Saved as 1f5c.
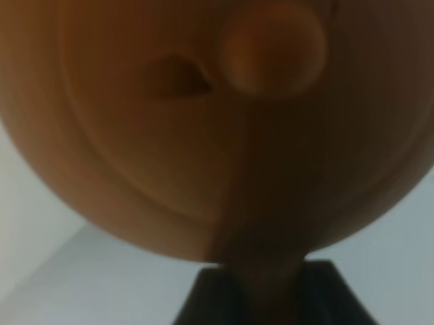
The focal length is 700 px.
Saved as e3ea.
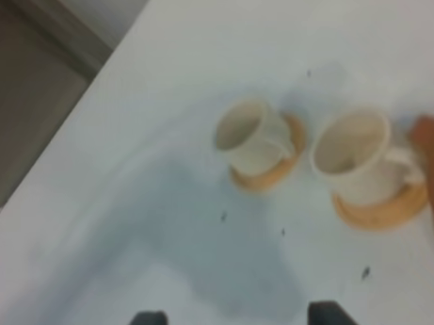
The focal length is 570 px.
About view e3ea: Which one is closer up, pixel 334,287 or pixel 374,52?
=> Pixel 334,287.
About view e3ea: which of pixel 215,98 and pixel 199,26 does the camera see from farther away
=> Pixel 199,26.
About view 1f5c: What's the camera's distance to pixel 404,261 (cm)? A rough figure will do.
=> 42 cm.
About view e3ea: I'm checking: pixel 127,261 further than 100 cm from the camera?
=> No.
